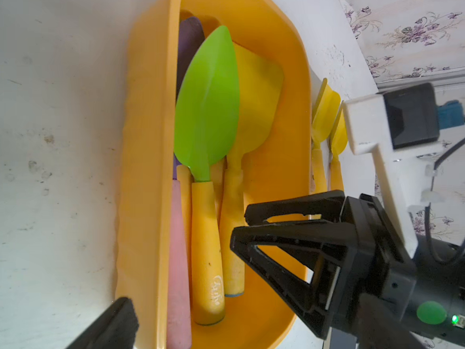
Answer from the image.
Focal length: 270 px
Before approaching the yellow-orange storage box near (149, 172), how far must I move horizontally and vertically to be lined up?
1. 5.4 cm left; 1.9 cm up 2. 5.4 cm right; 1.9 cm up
1. 5.4 cm left; 1.9 cm up
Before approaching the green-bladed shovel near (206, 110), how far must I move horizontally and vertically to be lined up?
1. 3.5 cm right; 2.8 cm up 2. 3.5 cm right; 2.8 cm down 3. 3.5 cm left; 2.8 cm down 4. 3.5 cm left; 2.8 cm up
4. 3.5 cm left; 2.8 cm up
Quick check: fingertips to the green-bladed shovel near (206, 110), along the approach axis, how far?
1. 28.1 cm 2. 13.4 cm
2. 13.4 cm
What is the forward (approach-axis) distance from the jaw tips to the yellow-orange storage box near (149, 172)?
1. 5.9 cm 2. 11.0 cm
1. 5.9 cm
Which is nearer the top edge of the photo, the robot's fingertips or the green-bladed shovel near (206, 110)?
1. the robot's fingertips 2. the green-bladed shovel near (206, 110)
2. the green-bladed shovel near (206, 110)
